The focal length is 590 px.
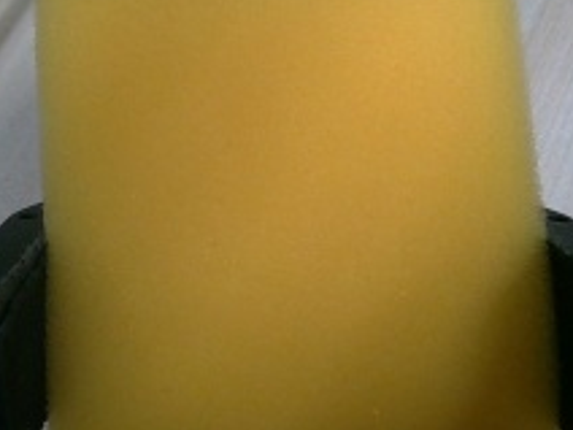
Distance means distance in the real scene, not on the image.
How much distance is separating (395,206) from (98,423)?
1.95 inches

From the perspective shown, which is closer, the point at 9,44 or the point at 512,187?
the point at 512,187

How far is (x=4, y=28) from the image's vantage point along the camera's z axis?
13.3 cm

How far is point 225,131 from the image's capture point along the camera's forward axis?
0.257ft

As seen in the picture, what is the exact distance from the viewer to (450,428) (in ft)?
0.265

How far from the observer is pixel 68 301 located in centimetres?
8.0

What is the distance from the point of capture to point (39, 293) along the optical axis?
3.08 inches

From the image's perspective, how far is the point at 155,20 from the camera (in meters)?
0.079

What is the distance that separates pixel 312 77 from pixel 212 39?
1.5cm

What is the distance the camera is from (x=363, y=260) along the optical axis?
0.261 ft

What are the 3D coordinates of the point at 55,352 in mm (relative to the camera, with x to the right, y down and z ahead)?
(-33, 19, 81)

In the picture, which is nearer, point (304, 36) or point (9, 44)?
point (304, 36)

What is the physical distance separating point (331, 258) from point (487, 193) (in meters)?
0.024

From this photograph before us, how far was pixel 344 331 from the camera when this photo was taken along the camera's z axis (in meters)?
0.079

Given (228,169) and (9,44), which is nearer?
(228,169)

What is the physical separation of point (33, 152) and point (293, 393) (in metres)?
0.088

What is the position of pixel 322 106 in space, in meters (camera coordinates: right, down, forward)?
(0.005, -0.015, 0.079)

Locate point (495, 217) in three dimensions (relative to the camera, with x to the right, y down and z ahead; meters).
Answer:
(0.029, 0.000, 0.084)

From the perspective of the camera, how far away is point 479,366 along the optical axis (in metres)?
0.082
